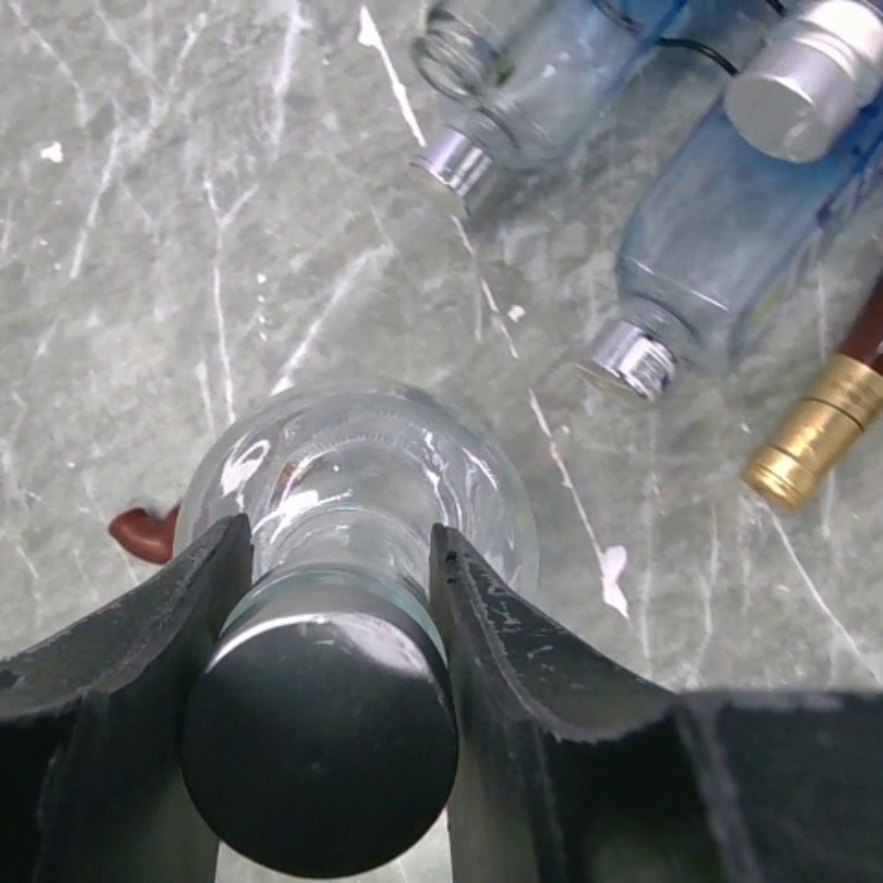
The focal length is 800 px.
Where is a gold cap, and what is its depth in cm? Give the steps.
Position in the image: (836, 409)
Edges: (764, 496), (870, 369)
Apparent size = √((870 - 764)² + (496 - 369)²) = 165 px
True size ≈ 6.4 cm
Depth = focal length × true size / apparent size = 800 × 6.4 / 165 = 31.0 cm
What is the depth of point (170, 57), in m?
0.41
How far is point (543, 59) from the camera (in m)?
0.31
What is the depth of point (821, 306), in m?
0.36
